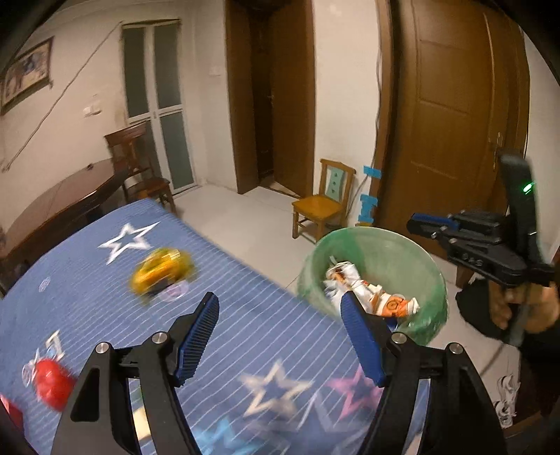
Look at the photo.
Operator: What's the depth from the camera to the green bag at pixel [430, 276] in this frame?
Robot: Close to 30.7 cm.
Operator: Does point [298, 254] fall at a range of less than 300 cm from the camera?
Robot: Yep.
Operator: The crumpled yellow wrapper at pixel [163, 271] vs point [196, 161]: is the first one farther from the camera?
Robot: Nope.
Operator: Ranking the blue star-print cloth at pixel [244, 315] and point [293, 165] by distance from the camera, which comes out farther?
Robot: That would be point [293, 165].
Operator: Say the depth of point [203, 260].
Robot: 31.5 cm.
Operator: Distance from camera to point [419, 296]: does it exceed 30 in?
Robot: Nope.
